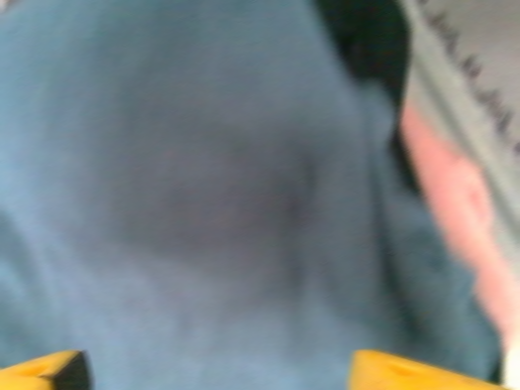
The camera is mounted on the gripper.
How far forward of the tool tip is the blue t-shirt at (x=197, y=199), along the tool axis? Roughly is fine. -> roughly 8cm
